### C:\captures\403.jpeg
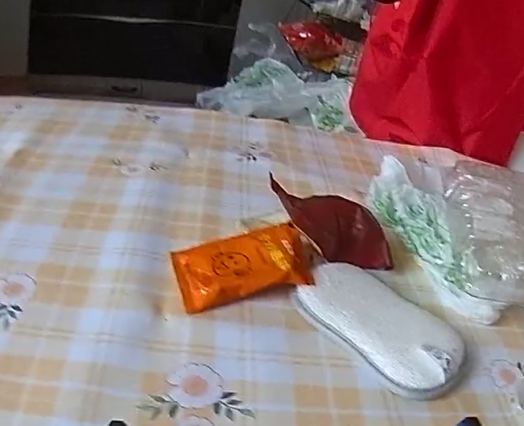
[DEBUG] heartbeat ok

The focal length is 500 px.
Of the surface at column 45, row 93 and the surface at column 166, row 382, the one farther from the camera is the surface at column 45, row 93.
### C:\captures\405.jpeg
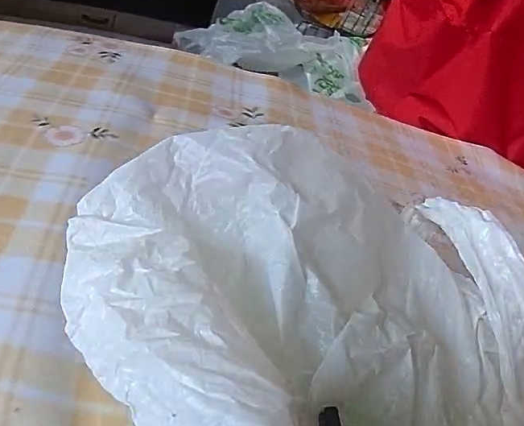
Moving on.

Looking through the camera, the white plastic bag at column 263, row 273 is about 125 millimetres away.
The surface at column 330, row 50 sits 1149 millimetres from the camera.
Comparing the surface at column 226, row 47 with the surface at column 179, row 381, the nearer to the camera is the surface at column 179, row 381.
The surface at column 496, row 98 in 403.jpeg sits 725 millimetres from the camera.
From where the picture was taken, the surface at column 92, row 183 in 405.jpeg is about 303 millimetres away.
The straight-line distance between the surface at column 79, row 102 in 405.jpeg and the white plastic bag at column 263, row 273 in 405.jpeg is 312 millimetres.
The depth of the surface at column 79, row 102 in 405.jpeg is 378 millimetres.
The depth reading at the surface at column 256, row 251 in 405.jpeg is 128 millimetres.
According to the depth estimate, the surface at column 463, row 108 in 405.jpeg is 588 millimetres from the camera.
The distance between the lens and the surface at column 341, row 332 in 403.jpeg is 374 millimetres.
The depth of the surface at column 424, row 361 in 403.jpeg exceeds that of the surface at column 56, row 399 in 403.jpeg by 62 millimetres.
